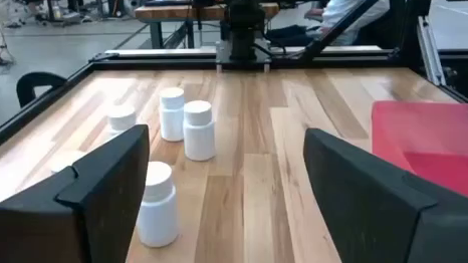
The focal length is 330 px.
<question>Tell me how wide the bottle seen at <199, 130> is. Roughly is fine. Reply in plain English.</question>
<answer>I'd put it at 40 millimetres.</answer>
<question>What's the camera depth reading for the bottle seen at <199, 130>? Roughly is fine. Reply in plain English.</question>
<answer>Approximately 413 millimetres.</answer>
<question>Give an estimate of the overall length of the bottle seen at <199, 130>. Roughly is fine. Reply in plain English.</question>
<answer>around 79 millimetres</answer>
